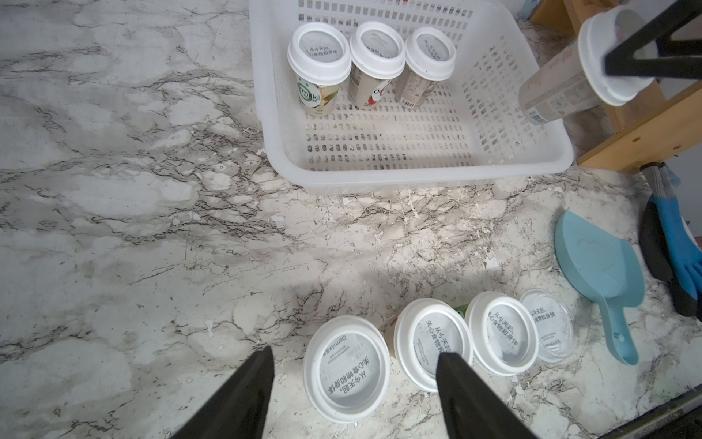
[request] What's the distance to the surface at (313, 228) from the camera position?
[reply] I'd say 29.7 centimeters.
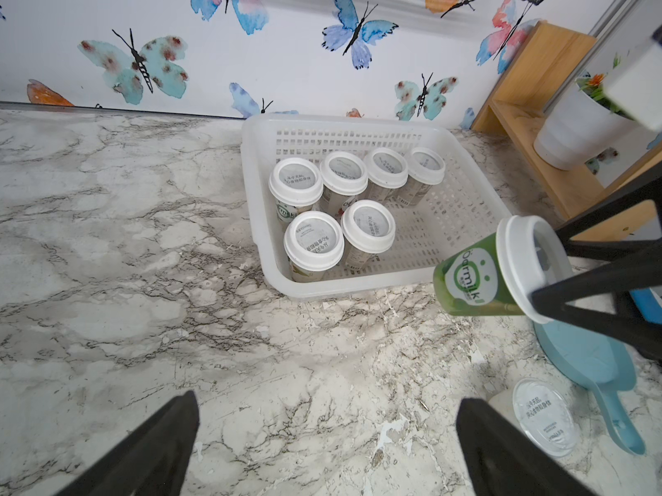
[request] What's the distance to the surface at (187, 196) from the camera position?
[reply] I'd say 41.1 centimeters.
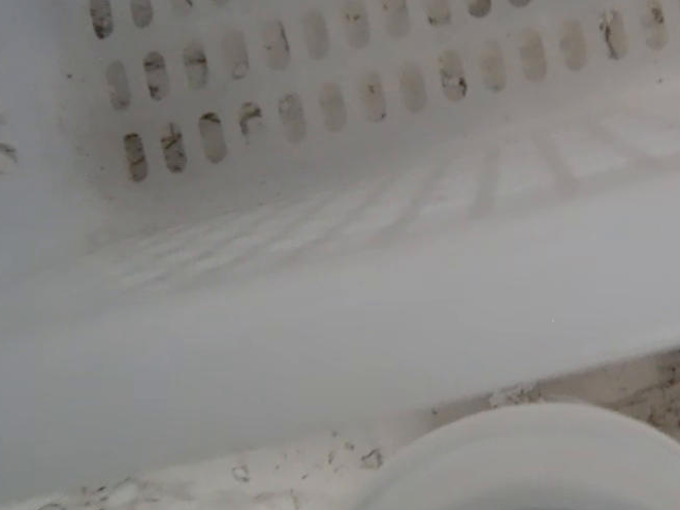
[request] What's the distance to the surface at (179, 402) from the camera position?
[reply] I'd say 6.6 centimeters.
